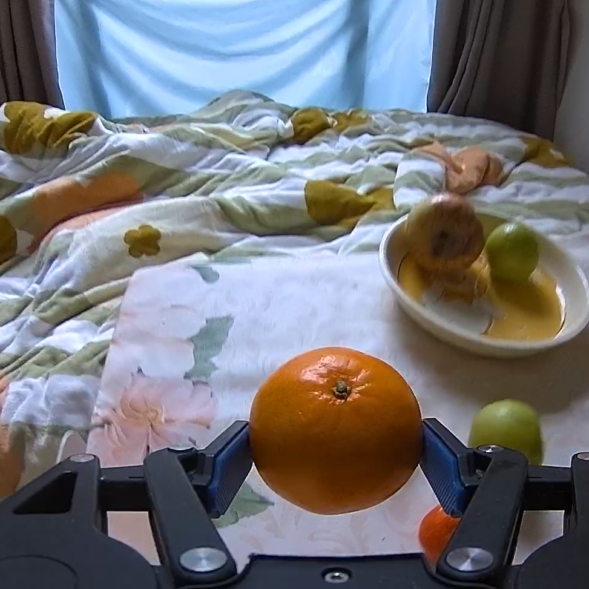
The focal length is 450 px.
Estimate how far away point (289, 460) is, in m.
0.118
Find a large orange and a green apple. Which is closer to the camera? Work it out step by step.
Large orange: pixel (334, 422), depth: about 11.6 cm
Green apple: pixel (509, 422), depth: about 24.8 cm
Comparison: 11.6 < 24.8
Answer: large orange
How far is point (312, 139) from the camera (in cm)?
108.0
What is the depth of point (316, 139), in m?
1.078
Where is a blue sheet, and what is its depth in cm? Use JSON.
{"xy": [297, 20], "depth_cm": 122.6}
